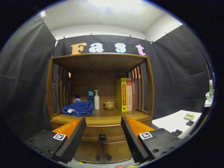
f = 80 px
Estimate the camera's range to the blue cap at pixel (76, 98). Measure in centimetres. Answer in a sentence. From the lens, the blue cap at pixel (76, 98) is about 61.5 cm away.
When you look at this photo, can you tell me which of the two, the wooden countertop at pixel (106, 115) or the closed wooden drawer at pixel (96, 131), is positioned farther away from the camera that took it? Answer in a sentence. Of the two, the wooden countertop at pixel (106, 115) and the closed wooden drawer at pixel (96, 131), the farther is the wooden countertop.
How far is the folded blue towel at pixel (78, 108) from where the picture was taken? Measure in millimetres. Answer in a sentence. The camera is separated from the folded blue towel at pixel (78, 108) by 422 mm.
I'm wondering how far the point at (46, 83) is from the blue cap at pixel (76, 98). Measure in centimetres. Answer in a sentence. The vector from the blue cap at pixel (76, 98) to the point at (46, 83) has a length of 35.2 cm.
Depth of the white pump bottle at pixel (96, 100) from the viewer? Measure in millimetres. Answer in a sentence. The white pump bottle at pixel (96, 100) has a depth from the camera of 633 mm.
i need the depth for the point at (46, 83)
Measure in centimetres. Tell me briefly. The point at (46, 83) is at a depth of 30.3 cm.
